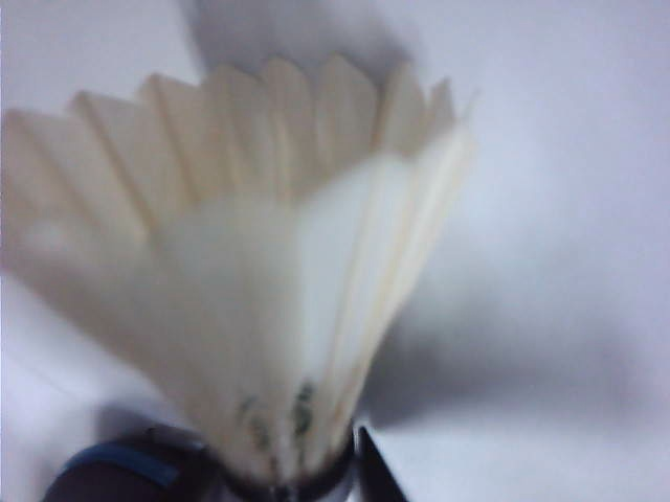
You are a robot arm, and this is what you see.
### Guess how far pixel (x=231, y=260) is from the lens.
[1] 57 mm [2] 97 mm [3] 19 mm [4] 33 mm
2

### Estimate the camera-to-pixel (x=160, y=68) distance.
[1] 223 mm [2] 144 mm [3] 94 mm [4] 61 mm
3

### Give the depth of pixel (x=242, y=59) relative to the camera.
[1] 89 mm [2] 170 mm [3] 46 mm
1

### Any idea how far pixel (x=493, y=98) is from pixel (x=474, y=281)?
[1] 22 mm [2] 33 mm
2

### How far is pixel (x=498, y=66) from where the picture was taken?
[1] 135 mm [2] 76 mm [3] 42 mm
2

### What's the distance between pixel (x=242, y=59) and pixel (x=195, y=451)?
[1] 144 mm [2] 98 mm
2

